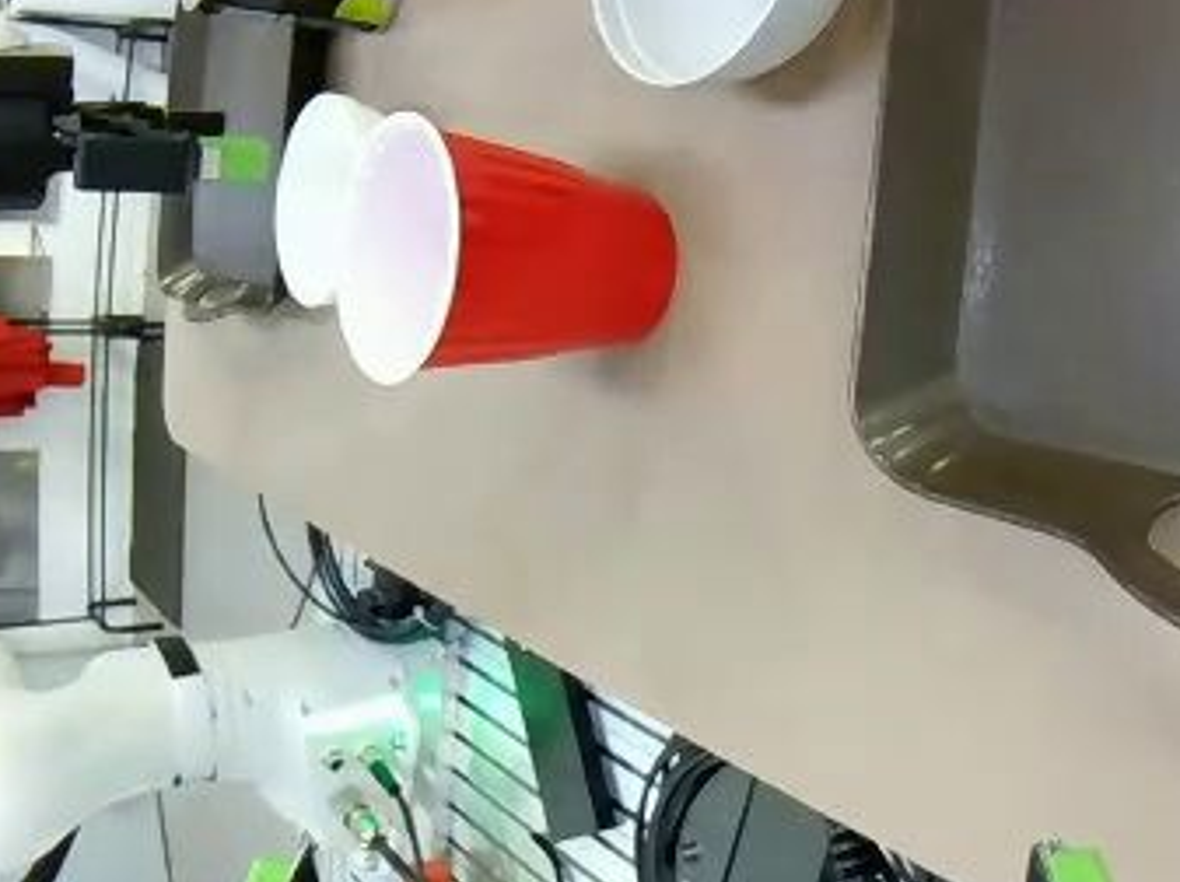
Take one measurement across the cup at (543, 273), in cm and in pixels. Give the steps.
Physical span ≈ 12.6 cm
Edges: (347, 240), (668, 294)
Apparent span = √((668 - 347)² + (294 - 240)²) = 326 px
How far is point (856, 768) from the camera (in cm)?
41.9
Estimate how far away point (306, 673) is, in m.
0.952
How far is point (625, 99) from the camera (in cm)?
50.6
